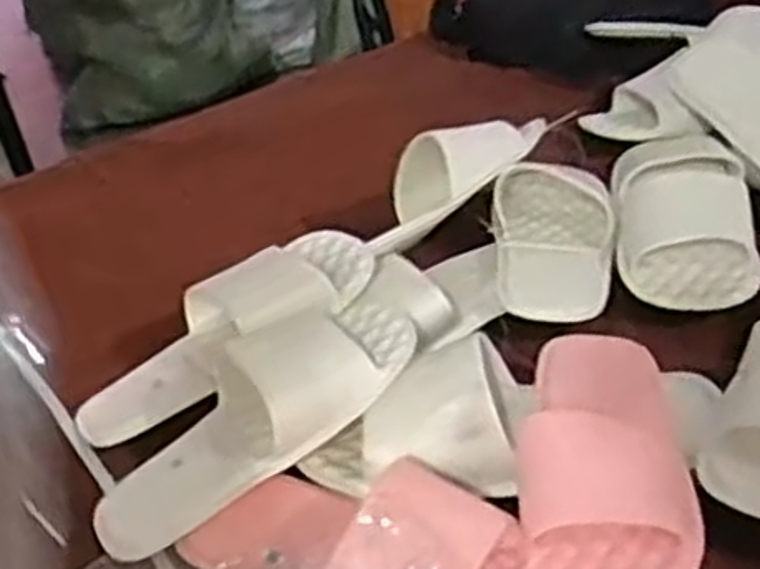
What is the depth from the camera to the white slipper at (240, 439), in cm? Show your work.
Opposite edges: (93, 528), (406, 319)
Physical size parallel to the image plane ≈ 23.4 cm
Size in pixels = √((406 - 93)² + (528 - 319)²) = 376 px
Focal length ≈ 1060 px
Depth = focal length · physical size / size in pixels = 1060 · 23.4 / 376 = 66.0 cm
